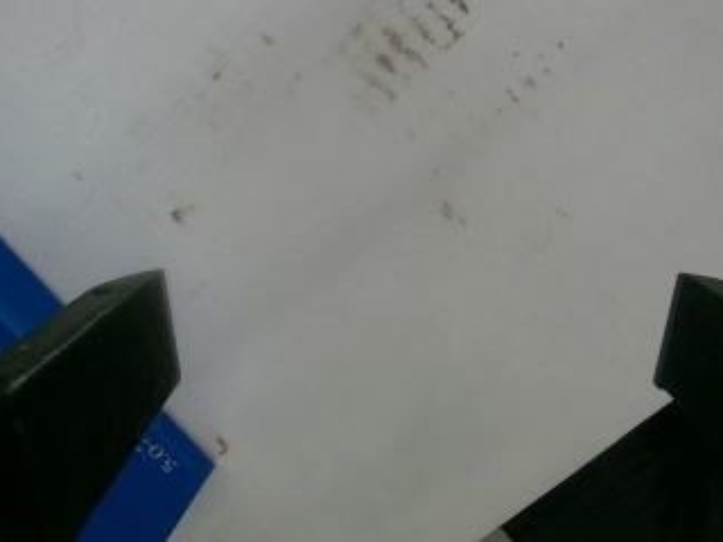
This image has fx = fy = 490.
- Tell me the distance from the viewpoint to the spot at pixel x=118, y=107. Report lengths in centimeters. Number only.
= 25.7
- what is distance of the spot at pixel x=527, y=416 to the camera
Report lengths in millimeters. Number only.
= 274
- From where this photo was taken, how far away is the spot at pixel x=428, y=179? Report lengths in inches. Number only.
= 10.0
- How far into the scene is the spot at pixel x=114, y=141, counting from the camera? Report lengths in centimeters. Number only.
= 26.0
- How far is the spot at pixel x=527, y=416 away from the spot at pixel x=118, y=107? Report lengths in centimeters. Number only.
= 27.8
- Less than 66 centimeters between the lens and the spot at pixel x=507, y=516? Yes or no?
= Yes.
